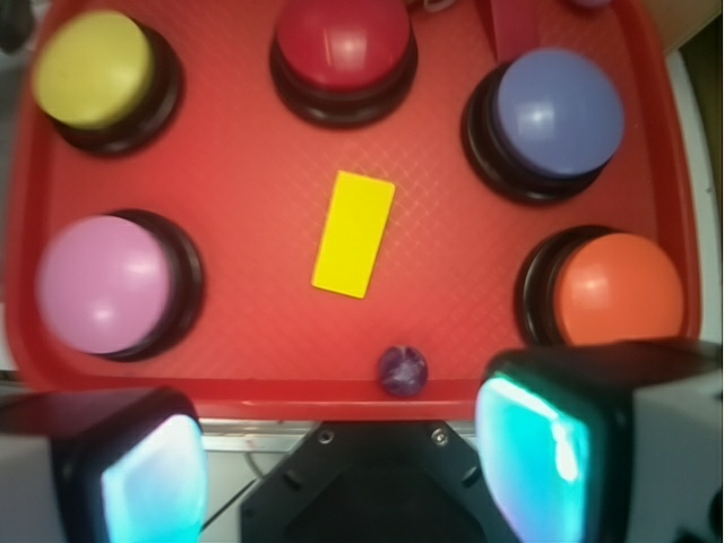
Which side of the round periwinkle dome button @ <557, 100> needs a block so the ball can't slide sideways into it, right or left, from the camera's view? Left
If the ball and the round periwinkle dome button @ <557, 100> were packed into a tray keeping their left-to-right order from the photo, which end would the ball go in, left or right? Left
If you swept your eyes up from the bottom edge of the picture, which of the round periwinkle dome button @ <557, 100> or the ball would you come to first? The ball
